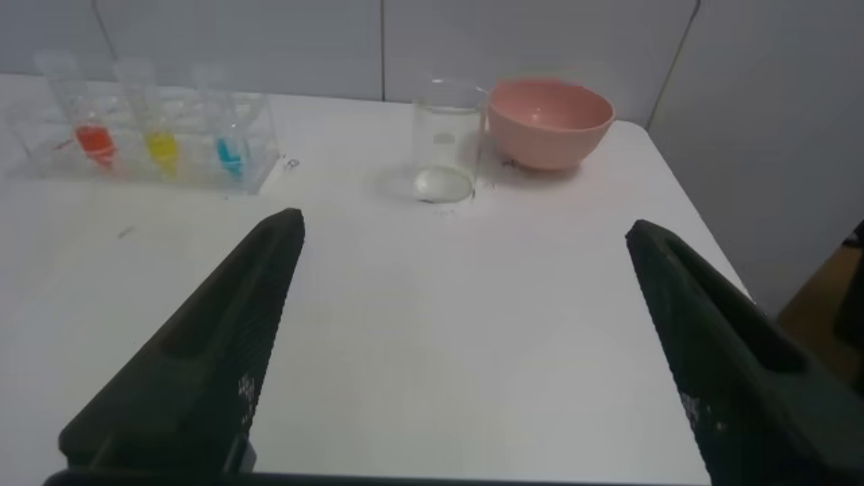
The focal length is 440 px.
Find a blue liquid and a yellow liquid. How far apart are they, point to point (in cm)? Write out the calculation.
Blue liquid: pixel (226, 147), depth ≈ 44.4 cm
Yellow liquid: pixel (164, 147), depth ≈ 45.2 cm
Difference in the image plane ≈ 6.9 cm
Depth difference = 45.2 - 44.4 = 0.8 cm
Distance = √(difference in the image plane² + depth difference²) = √(6.9² + 0.8²) = 6.9 cm
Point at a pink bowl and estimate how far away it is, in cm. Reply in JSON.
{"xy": [550, 116], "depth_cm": 56.9}
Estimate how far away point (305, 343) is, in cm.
33.3
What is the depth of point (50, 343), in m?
0.323
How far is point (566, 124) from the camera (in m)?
0.564
